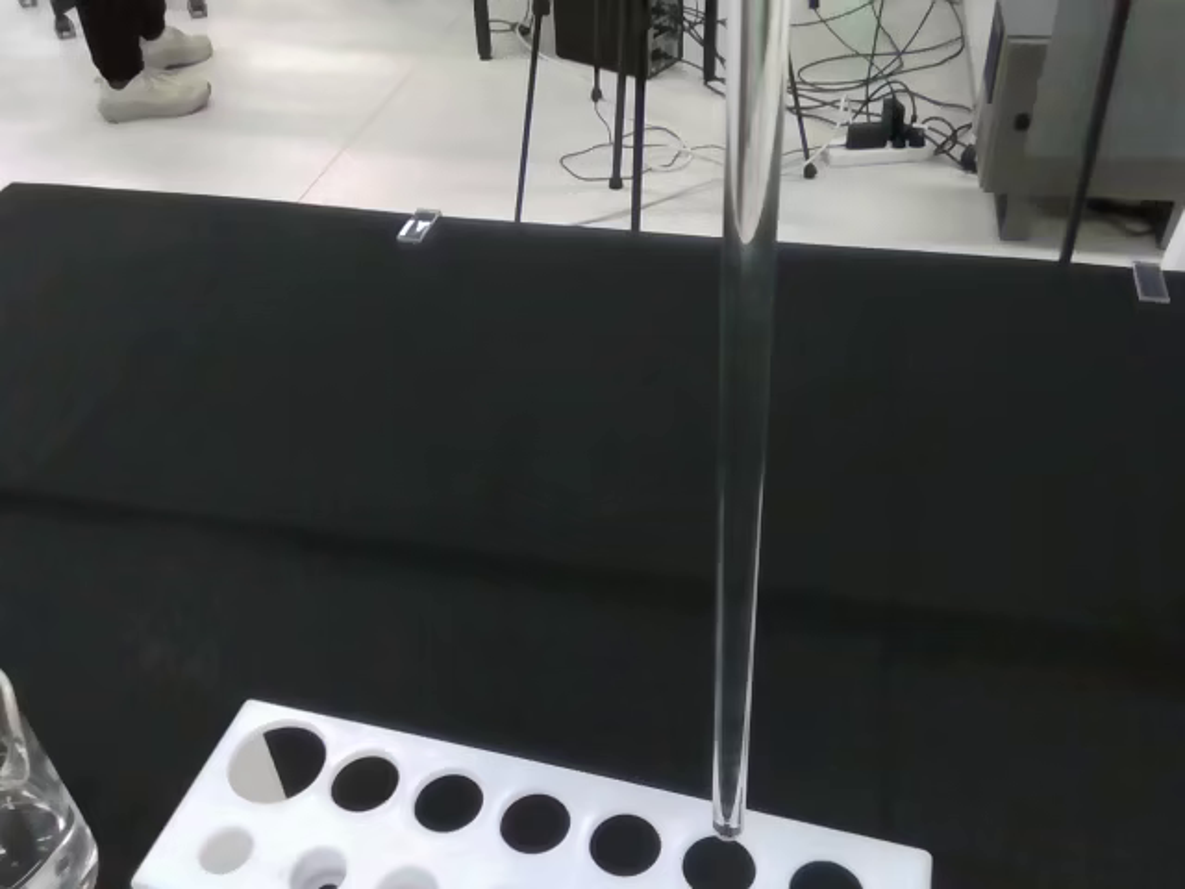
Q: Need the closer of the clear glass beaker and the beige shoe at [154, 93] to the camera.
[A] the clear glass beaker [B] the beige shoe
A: [A] the clear glass beaker
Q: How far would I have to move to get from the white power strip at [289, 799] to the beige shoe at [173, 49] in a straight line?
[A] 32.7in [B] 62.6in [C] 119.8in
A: [C] 119.8in
